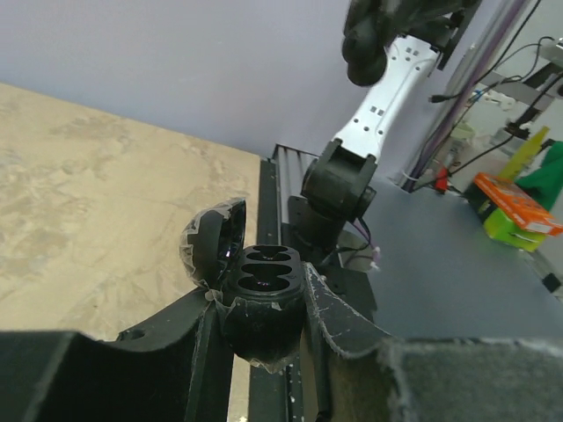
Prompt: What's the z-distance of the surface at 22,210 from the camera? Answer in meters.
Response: 0.389 metres

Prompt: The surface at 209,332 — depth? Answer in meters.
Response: 0.079 metres

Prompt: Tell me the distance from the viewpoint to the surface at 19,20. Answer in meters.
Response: 0.577 metres

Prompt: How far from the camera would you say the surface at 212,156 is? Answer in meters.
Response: 0.623 metres

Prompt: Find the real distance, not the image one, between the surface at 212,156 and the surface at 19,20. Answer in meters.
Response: 0.392 metres

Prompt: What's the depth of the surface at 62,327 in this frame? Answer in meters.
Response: 0.302 metres

